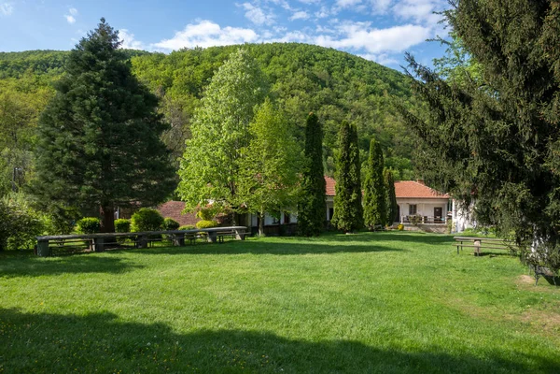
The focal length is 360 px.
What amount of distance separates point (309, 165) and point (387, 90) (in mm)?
37116

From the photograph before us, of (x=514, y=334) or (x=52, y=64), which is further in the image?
(x=52, y=64)

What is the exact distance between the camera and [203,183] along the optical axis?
875 inches

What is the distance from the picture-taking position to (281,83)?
51625 mm

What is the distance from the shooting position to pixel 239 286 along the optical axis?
8.88 m

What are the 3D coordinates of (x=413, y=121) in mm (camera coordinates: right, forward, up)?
(2806, 7590, 1388)

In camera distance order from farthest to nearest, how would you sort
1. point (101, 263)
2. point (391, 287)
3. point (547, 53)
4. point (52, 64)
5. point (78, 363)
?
point (52, 64) → point (101, 263) → point (391, 287) → point (547, 53) → point (78, 363)

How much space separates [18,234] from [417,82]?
15626mm

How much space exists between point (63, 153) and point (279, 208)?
12730 millimetres

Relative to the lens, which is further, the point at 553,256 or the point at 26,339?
the point at 553,256

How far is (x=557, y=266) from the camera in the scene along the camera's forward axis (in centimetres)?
662

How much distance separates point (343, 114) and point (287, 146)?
3010cm

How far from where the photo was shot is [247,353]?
4922 mm

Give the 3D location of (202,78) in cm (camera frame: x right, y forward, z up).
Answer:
(-1089, 5028, 1520)

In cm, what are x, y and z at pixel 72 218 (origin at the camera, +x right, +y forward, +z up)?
(-963, 1669, -145)

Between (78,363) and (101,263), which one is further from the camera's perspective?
(101,263)

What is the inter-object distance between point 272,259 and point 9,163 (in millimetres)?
32879

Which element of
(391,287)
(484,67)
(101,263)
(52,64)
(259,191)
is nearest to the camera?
(484,67)

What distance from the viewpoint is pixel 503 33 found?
22.1 ft

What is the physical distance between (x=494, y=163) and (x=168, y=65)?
183ft

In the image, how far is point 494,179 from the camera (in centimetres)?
664

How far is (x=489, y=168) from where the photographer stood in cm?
653

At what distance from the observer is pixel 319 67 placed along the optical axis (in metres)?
58.2
